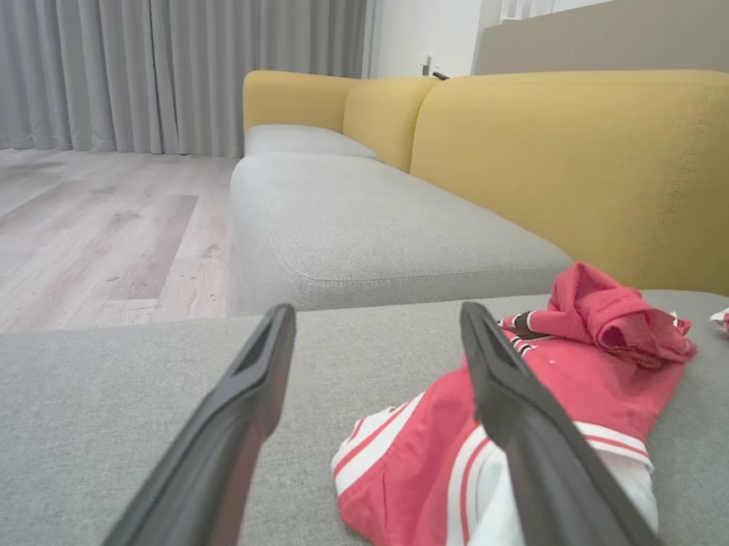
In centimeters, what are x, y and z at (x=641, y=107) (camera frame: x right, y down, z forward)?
(47.1, -28.4, 68.8)

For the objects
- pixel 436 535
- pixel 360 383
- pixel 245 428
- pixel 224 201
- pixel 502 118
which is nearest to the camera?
pixel 245 428

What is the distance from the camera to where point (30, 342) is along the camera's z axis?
0.329m

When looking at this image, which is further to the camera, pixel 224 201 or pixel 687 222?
pixel 224 201

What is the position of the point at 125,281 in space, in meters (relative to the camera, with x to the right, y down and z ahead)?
(-0.706, 0.025, 1.227)

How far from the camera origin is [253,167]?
4.041 feet

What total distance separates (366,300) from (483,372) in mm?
492

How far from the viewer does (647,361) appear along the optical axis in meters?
0.288

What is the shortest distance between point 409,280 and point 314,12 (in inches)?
131.99

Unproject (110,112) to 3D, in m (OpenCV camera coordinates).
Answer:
(-1.907, -1.212, 3.126)

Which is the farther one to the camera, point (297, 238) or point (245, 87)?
point (245, 87)

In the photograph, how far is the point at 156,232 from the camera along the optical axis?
5.356ft

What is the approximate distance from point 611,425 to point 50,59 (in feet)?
12.781

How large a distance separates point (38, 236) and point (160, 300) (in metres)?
0.735

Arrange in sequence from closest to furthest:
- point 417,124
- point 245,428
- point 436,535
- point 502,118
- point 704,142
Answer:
point 245,428, point 436,535, point 704,142, point 502,118, point 417,124

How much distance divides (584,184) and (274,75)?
7.761 feet

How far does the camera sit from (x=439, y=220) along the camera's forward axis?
77.2 cm

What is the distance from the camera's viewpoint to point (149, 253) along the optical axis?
143.4 cm

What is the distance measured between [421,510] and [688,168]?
2.326 ft

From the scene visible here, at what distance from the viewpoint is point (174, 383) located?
0.908ft

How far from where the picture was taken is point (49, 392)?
26.4 centimetres

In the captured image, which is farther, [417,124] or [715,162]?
[417,124]

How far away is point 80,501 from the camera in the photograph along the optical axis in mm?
191
